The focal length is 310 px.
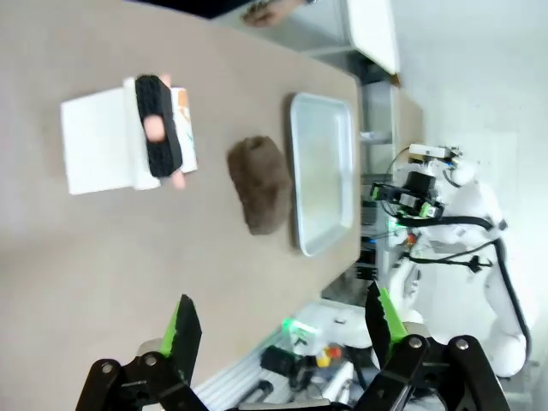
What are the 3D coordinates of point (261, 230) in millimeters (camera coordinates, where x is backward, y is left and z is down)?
(-544, 32, 16)

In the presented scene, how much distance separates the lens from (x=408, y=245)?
87.09 inches

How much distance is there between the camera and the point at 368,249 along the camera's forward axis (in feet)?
7.372

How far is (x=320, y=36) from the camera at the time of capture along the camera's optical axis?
2.248 m

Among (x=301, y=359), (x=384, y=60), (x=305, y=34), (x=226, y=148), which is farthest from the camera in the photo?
(x=305, y=34)

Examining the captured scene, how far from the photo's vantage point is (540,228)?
9.159 feet

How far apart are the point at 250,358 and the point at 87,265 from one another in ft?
2.029

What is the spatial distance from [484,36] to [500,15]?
1.603 feet

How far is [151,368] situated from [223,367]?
0.478 meters

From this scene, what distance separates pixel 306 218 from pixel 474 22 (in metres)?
3.271

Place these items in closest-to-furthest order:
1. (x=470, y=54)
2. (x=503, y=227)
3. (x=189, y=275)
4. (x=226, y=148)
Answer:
(x=189, y=275) → (x=226, y=148) → (x=503, y=227) → (x=470, y=54)

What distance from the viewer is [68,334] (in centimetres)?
28.5

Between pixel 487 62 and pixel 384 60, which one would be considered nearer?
pixel 384 60

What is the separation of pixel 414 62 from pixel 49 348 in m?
4.100

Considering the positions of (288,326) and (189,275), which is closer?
(189,275)

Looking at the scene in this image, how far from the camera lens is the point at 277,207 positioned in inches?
21.04

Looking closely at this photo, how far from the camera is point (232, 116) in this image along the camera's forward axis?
488mm

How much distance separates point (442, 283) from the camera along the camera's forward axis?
3.629 metres

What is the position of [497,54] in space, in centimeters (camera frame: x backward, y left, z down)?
(-255.1, -251.2, -192.8)

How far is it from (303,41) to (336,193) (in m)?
1.747

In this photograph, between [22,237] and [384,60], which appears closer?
[22,237]

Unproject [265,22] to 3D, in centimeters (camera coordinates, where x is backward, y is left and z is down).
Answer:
(-61.7, 3.5, -46.3)

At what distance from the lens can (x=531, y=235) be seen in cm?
289.0
